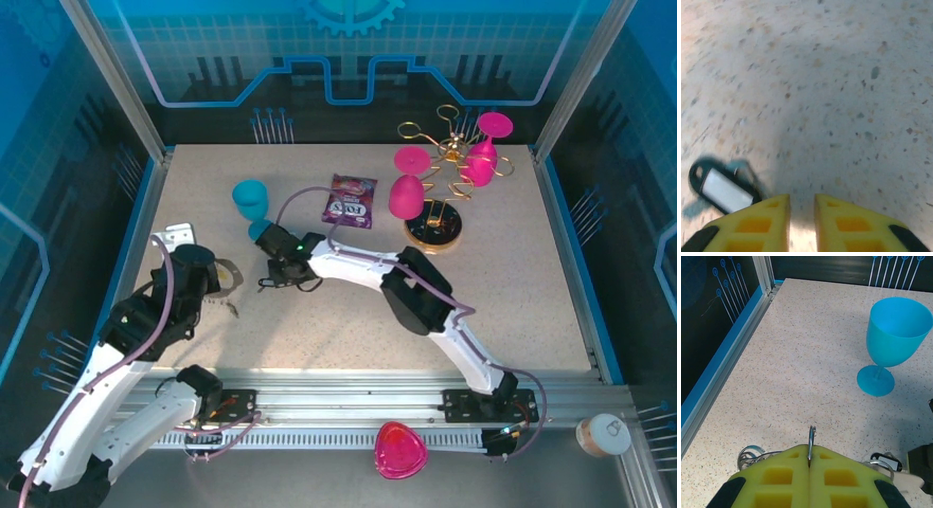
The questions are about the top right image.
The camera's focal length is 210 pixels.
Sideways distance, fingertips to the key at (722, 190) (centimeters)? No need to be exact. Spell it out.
left four centimetres
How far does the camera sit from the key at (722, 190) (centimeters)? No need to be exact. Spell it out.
eleven centimetres
